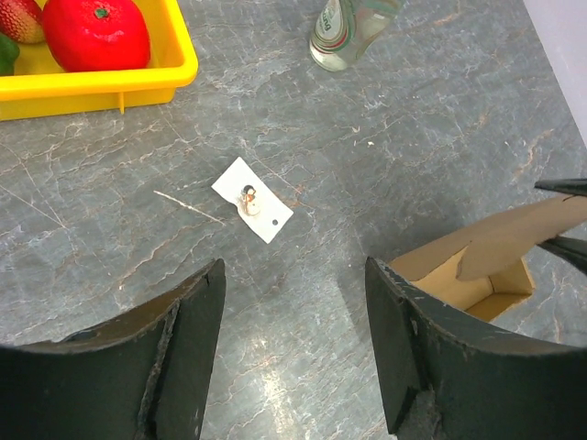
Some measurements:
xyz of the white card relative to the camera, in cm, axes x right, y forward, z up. (-2.5, 36.0, 0.6)
